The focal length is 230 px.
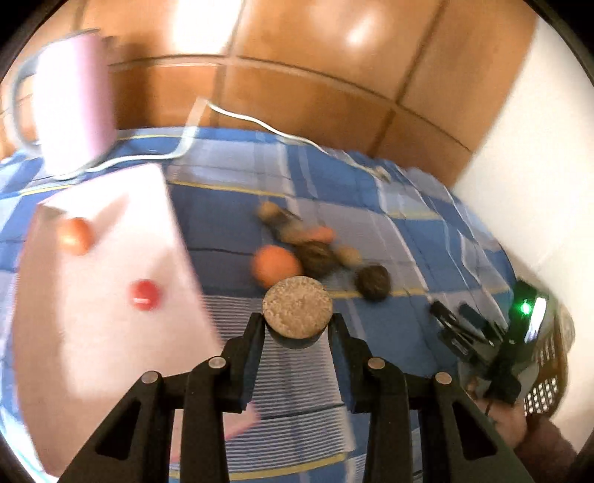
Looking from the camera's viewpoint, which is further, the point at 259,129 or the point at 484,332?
the point at 259,129

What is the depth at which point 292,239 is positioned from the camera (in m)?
0.244

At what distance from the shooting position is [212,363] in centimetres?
7.1

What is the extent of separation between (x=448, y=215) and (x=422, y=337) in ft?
1.288

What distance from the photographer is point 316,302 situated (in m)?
0.107

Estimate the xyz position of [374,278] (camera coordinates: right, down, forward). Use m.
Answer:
(0.082, 0.020, 0.227)

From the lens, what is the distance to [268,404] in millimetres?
141

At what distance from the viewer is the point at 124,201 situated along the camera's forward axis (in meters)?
0.211

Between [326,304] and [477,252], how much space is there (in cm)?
43.1

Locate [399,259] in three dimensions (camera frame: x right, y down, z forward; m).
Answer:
(0.146, 0.000, 0.295)

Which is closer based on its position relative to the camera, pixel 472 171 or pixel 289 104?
pixel 289 104

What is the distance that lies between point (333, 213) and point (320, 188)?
5.6cm

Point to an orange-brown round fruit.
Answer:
[74, 234]

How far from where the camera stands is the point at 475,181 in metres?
0.544

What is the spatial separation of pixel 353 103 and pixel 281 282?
1.550ft

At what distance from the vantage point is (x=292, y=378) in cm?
15.9

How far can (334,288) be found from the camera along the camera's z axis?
231mm

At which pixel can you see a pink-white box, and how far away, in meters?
(111, 268), 0.161 meters

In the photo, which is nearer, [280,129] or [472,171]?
[280,129]
